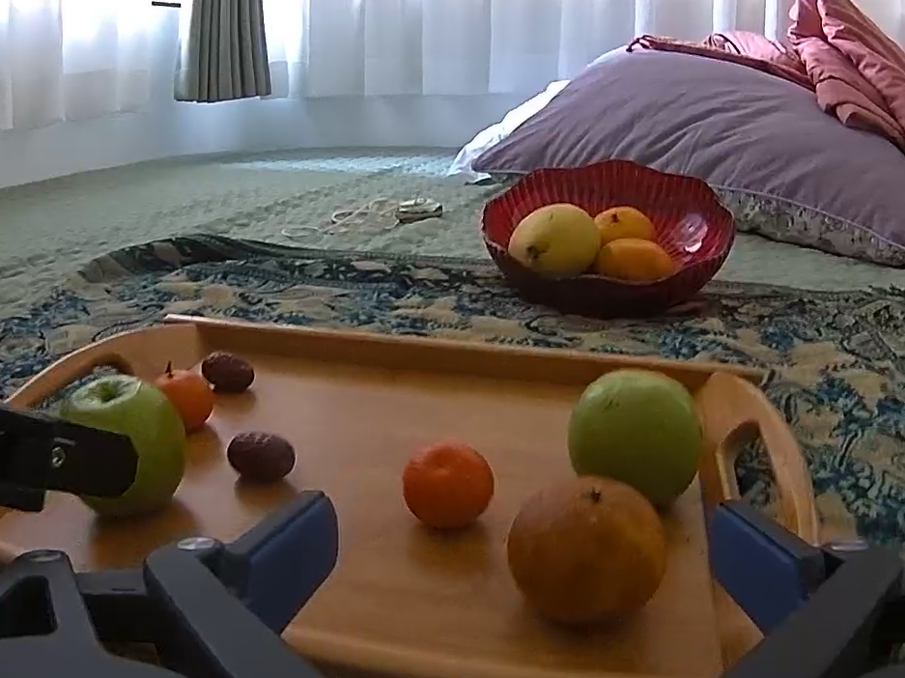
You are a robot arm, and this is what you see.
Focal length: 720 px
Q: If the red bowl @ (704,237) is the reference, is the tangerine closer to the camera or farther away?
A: Closer
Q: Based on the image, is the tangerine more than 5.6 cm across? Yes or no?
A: No
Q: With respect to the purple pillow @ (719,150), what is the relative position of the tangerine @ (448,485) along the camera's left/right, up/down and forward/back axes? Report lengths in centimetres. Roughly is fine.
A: Left by 29 cm, then down by 30 cm, then back by 66 cm
